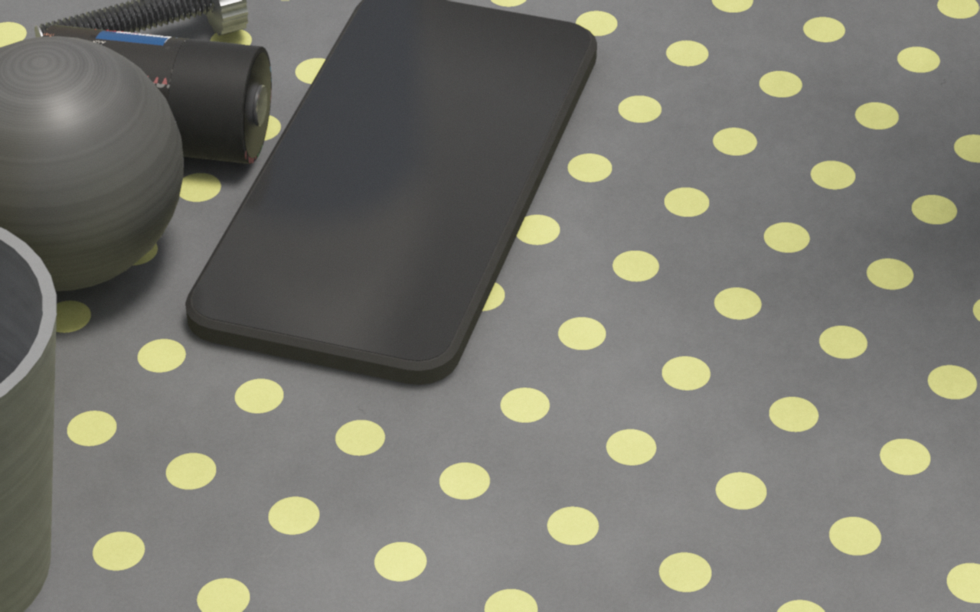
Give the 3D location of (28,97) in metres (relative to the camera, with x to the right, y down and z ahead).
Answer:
(-0.116, -0.052, 0.647)

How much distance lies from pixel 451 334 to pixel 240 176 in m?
0.10

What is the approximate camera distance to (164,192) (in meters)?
0.66

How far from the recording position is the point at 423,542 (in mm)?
622

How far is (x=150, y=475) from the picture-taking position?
639 mm

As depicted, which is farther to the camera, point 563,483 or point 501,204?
point 501,204

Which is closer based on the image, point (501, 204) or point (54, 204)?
point (54, 204)

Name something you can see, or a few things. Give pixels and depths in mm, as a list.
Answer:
- phone (396, 190): 706 mm

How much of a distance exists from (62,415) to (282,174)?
0.327 ft

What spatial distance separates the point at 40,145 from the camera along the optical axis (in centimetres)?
64.3

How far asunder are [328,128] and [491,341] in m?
0.09

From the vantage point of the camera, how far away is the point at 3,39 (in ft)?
2.53

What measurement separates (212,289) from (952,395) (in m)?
0.19

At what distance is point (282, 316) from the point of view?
2.196 ft

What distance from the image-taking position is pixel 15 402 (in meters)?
0.55

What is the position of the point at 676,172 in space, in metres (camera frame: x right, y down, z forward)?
(0.052, -0.037, 0.723)

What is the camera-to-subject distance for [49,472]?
59.0 cm

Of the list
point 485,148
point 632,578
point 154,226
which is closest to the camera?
point 632,578
